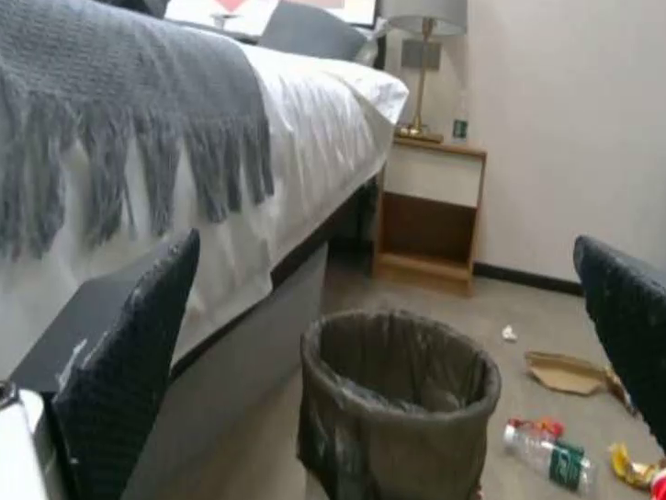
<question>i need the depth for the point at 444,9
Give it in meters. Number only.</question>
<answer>1.618</answer>
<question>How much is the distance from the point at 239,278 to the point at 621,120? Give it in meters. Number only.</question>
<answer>1.721</answer>
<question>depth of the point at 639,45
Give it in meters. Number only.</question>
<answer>1.678</answer>
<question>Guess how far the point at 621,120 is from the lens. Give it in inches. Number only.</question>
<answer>68.3</answer>
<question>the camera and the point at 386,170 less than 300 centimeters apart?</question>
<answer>Yes</answer>
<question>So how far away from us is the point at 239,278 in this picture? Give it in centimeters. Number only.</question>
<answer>64.7</answer>
